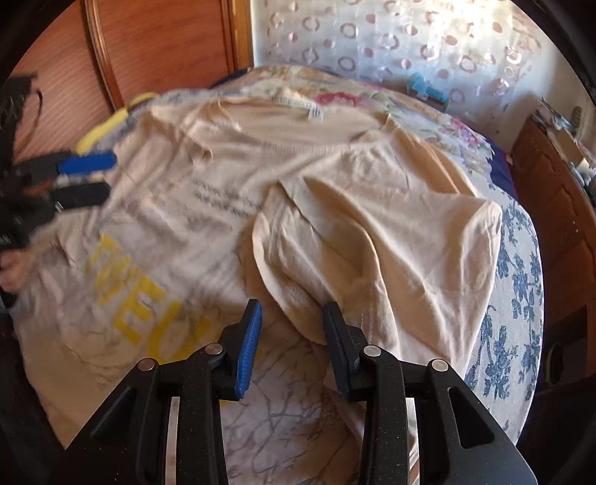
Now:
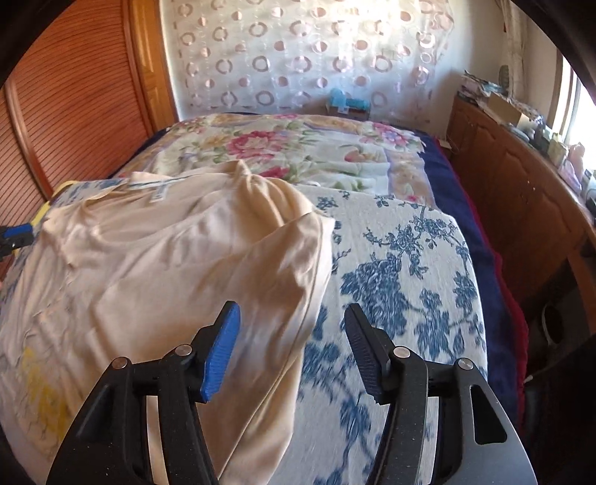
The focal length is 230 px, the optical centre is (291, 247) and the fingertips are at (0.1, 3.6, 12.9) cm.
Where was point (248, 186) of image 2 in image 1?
[409, 138]
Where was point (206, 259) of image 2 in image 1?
[389, 180]
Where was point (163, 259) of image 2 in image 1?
[342, 169]
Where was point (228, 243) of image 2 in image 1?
[404, 176]
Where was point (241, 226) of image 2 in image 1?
[410, 167]
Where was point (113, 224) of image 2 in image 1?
[257, 128]
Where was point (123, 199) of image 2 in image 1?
[264, 110]
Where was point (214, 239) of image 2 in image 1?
[392, 168]
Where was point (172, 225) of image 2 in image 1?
[342, 144]
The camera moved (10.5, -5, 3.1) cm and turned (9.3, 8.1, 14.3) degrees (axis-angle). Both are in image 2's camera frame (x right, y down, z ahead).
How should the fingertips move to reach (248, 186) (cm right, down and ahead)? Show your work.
Match in image 1: (409, 138)
Lens distortion: too large to triangulate
Depth ≈ 20.7 cm
Right of the camera ≈ -4.0 cm
Down from the camera ≈ -5.7 cm
Offset = (right, down, depth) − fingertips = (-4.0, -5.7, 20.7) − (0.1, 3.6, 12.9) = (-4.1, -9.3, 7.8) cm
Between the fingers? no
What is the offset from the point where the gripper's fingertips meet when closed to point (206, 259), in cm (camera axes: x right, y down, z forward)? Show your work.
Match in image 1: (389, 180)
Lens distortion: too large to triangulate
Depth ≈ 16.1 cm
Right of the camera ≈ -6.3 cm
Down from the camera ≈ 0.9 cm
Offset = (right, down, depth) − fingertips = (-6.3, 0.9, 16.1) − (0.1, 3.6, 12.9) = (-6.4, -2.7, 3.2) cm
Between the fingers? no
